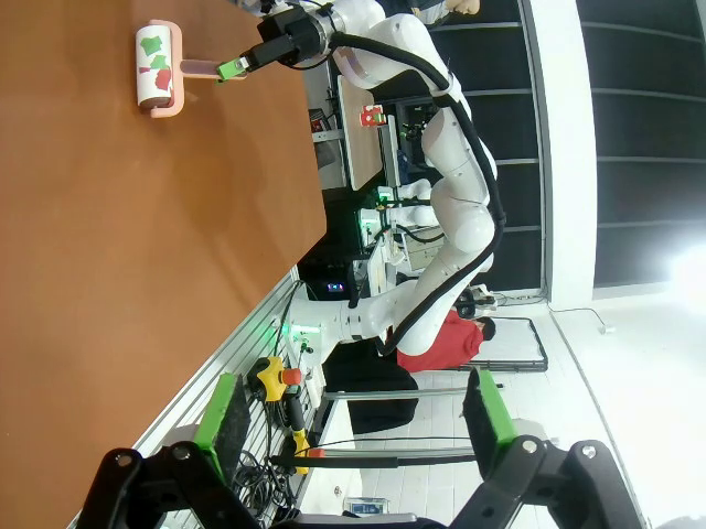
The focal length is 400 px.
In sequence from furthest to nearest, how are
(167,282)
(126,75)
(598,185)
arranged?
(598,185), (167,282), (126,75)

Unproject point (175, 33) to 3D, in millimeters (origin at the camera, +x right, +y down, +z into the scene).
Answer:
(-231, -309, 422)

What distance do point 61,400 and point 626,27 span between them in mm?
4603

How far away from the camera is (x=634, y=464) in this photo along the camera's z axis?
1841mm

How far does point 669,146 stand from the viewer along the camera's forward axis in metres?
3.09

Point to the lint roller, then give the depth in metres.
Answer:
(158, 67), 0.400 metres

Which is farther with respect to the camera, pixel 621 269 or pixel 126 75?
pixel 621 269

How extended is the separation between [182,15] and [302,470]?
1049 mm

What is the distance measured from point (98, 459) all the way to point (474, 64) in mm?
3923

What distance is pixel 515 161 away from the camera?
356.5cm

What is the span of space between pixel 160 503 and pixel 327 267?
2.52 meters

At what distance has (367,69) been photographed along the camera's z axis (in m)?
0.62

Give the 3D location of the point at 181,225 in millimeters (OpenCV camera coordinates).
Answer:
(-234, -62, 510)

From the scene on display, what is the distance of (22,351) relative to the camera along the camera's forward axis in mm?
249

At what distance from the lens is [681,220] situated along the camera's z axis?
333.4cm

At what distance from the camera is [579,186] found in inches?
132.39

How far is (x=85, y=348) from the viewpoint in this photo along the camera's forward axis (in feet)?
1.07

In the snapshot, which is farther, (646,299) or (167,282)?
(646,299)
